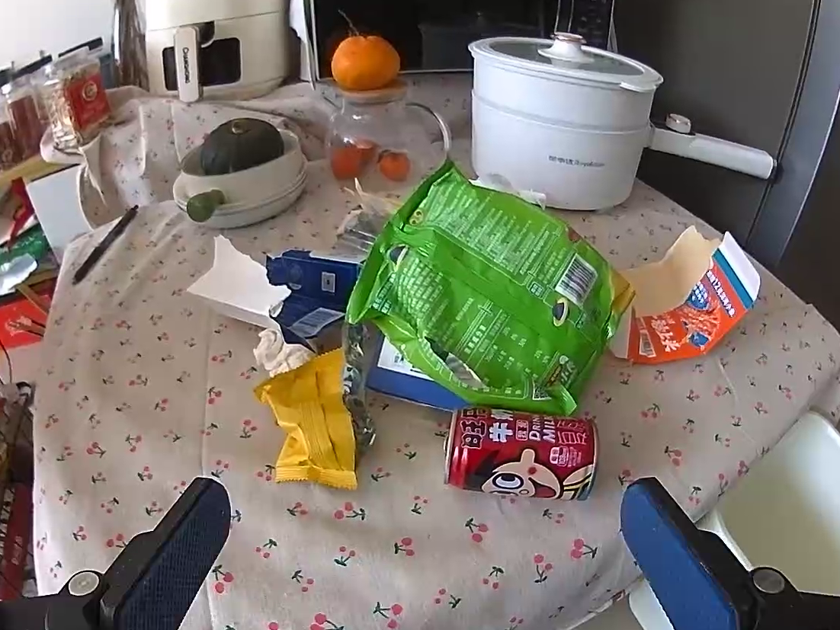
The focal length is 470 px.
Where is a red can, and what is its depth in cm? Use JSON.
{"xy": [522, 455], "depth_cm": 25.1}
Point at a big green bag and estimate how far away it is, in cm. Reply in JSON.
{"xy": [482, 291], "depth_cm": 29.0}
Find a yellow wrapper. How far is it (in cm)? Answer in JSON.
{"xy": [312, 420], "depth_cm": 26.8}
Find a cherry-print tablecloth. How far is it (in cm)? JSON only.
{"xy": [366, 566], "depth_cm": 24.2}
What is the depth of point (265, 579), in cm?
23.2
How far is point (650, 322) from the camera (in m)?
0.377
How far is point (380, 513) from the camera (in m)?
0.272
